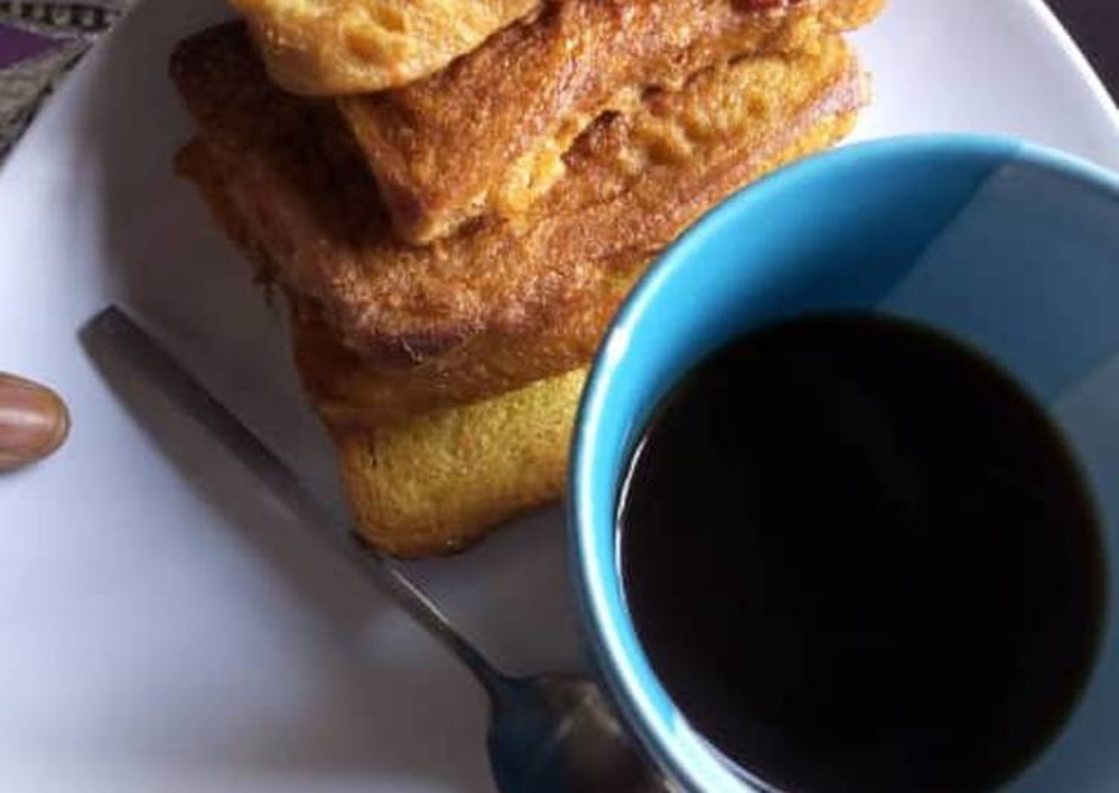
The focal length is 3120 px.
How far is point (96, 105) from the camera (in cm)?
52.5
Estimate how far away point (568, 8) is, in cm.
49.6
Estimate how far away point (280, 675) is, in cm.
51.1
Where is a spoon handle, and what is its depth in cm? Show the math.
Location: (276, 477)
Opposite edges: (94, 316), (505, 686)
Apparent size = sqrt((505 - 94)^2 + (686 - 316)^2) = 553 px
Actual size: about 9.2 cm
Distance from the camera = focal length * actual size / apparent size = 3120 * 9.2 / 553 = 51.9 cm
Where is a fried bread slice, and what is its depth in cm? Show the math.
Location: (489, 260)
Opposite edges: (227, 224), (847, 128)
Apparent size = sqrt((847 - 227)^2 + (224 - 128)^2) = 627 px
Actual size: about 10.3 cm
Distance from the camera = focal length * actual size / apparent size = 3120 * 10.3 / 627 = 51.3 cm
